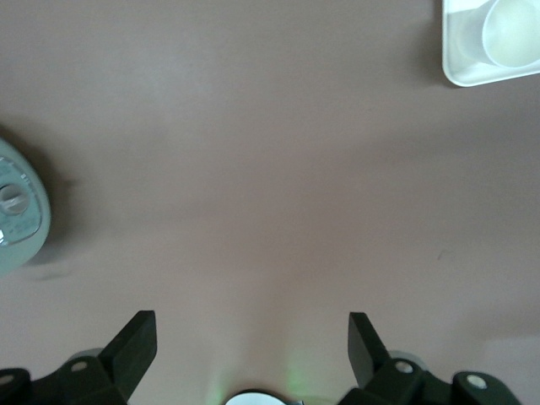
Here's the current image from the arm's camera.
end effector tip to the cup distance (metres) ... 0.442
